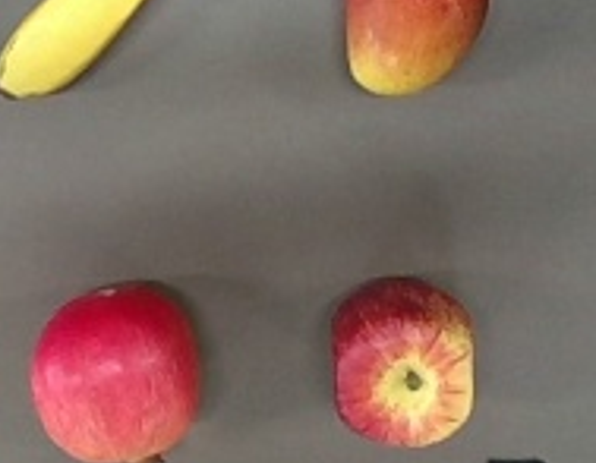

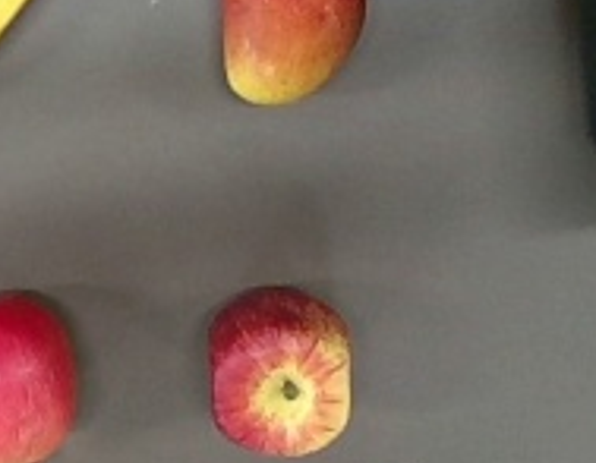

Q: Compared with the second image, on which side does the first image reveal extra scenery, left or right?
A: left
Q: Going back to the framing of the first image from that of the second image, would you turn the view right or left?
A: left
